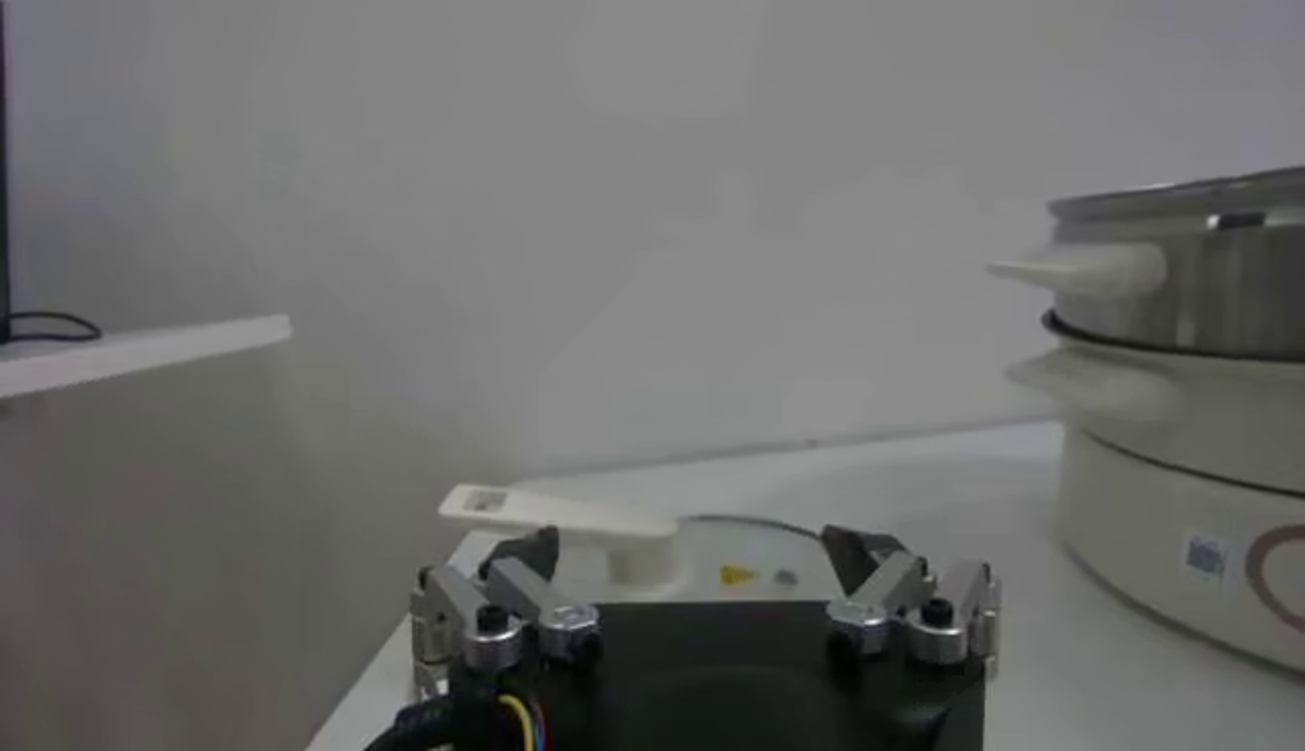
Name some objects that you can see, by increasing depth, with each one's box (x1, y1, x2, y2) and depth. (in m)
1. metal steamer pot: [991, 167, 1305, 361]; 0.281 m
2. white electric pot: [1007, 335, 1305, 492]; 0.283 m
3. white electric pot: [1058, 429, 1305, 669]; 0.296 m
4. white shelf: [0, 316, 292, 398]; 0.327 m

